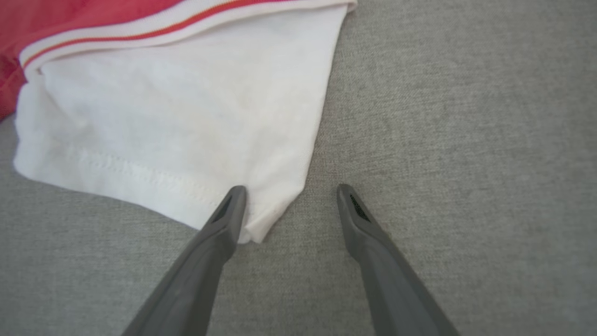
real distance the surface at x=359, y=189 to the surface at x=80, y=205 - 14.3 cm
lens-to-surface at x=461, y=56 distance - 9.7 cm
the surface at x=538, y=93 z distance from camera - 8.8 cm
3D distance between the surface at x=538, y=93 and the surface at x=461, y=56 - 3.3 cm
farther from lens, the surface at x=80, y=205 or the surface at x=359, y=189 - the surface at x=80, y=205
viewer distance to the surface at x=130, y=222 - 11.1 cm
